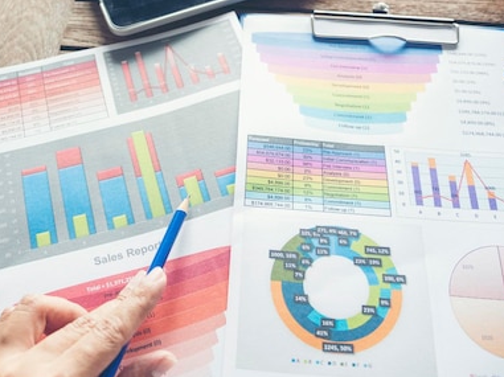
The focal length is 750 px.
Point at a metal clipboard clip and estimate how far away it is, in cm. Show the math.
Pixel: (384, 29)
Edges: (311, 23), (458, 35)
Apparent size = sqrt((458 - 311)**2 + (35 - 23)**2) = 147 px
Actual size ~ 11.8 cm
Distance = focal length * actual size / apparent size = 750 * 11.8 / 147 = 60.2 cm
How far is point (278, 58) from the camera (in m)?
0.59
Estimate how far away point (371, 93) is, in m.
0.57
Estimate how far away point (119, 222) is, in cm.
52.5
